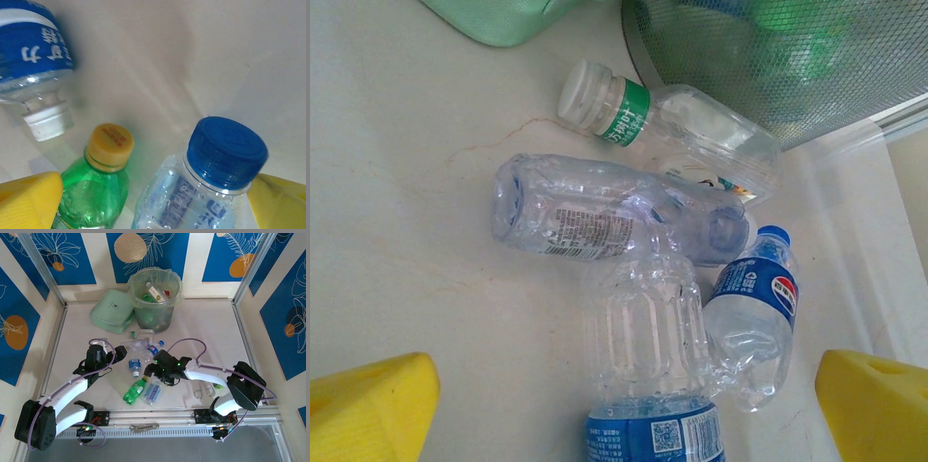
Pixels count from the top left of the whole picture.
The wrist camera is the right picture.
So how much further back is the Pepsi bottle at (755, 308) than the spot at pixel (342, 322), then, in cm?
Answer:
7.8
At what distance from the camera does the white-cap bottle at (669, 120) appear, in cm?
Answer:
23.9
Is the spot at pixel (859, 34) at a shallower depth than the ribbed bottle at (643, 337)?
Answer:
no
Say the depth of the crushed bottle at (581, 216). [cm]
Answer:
17.4
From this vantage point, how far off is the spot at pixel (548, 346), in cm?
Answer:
19.6
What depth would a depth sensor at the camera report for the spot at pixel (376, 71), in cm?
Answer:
18.4
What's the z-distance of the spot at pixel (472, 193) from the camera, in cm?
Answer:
19.5
